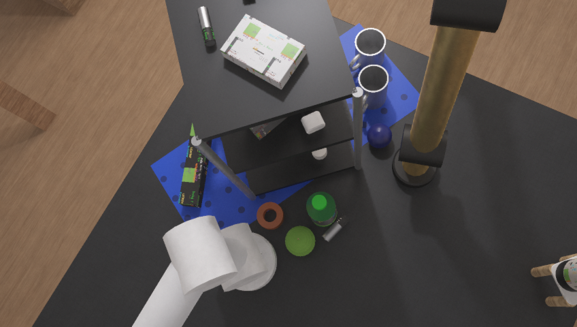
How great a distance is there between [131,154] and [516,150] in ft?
5.355

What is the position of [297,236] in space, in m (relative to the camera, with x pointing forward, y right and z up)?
(1.114, 0.019, -0.159)

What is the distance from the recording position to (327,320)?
1.117m

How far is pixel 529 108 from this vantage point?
1182mm

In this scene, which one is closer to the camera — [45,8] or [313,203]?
[313,203]

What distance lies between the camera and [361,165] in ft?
3.885

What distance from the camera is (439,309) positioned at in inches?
43.02

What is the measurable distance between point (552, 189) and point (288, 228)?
0.595 meters

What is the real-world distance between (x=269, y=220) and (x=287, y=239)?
0.089 meters

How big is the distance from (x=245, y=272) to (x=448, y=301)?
44.7cm

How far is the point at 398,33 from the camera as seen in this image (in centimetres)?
223.4

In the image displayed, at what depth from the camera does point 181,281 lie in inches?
33.67

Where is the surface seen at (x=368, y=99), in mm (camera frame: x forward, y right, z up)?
(1174, 185, 148)

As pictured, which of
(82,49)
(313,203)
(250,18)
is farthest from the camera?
(82,49)

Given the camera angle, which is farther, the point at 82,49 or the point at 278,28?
the point at 82,49

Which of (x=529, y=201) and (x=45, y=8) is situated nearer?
(x=529, y=201)

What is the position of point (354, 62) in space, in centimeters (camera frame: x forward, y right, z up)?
(119.7, 15.5, 23.8)

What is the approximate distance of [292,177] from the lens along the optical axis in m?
1.199

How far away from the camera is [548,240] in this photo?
3.608 ft

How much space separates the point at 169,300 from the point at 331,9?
1.767 m

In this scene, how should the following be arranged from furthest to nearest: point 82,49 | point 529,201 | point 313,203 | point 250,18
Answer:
1. point 82,49
2. point 529,201
3. point 313,203
4. point 250,18

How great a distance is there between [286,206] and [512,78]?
4.540 ft

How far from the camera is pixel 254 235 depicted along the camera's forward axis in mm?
1153
